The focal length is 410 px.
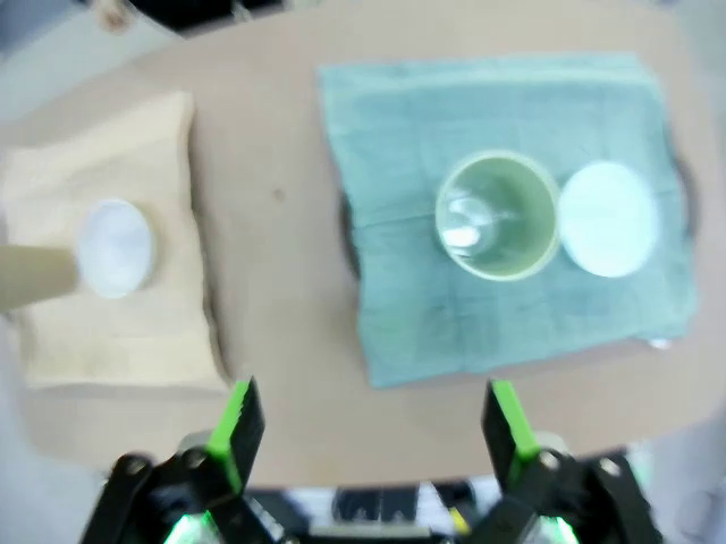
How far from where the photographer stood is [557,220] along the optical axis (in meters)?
0.267

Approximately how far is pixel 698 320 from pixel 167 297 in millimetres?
680

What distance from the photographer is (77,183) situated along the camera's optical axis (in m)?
0.454

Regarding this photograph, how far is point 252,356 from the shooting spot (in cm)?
46.8

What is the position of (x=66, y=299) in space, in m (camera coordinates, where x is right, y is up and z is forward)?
(-0.431, -0.026, 0.478)

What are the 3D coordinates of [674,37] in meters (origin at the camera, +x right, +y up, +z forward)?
(0.434, 0.346, 0.392)

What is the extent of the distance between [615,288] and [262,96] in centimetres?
46.4

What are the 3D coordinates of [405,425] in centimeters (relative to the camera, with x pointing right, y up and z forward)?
(4.3, -16.8, 45.9)

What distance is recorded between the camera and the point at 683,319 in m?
0.400

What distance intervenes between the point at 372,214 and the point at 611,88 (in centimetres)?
32.5

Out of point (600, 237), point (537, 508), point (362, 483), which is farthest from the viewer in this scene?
point (362, 483)

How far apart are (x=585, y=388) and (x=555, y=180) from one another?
0.247 m

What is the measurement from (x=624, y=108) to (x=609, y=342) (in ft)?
0.925

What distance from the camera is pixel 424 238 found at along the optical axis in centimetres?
43.2

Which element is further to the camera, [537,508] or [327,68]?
[327,68]

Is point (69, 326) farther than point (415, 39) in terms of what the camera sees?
Yes

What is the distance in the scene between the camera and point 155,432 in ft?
1.617

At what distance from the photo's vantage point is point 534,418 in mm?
445

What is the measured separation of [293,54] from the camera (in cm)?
43.2

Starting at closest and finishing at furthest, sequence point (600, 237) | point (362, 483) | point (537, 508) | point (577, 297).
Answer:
point (537, 508) → point (600, 237) → point (577, 297) → point (362, 483)

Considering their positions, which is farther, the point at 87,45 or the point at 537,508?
the point at 87,45

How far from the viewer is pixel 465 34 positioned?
417 mm

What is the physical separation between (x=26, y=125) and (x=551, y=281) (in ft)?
2.621
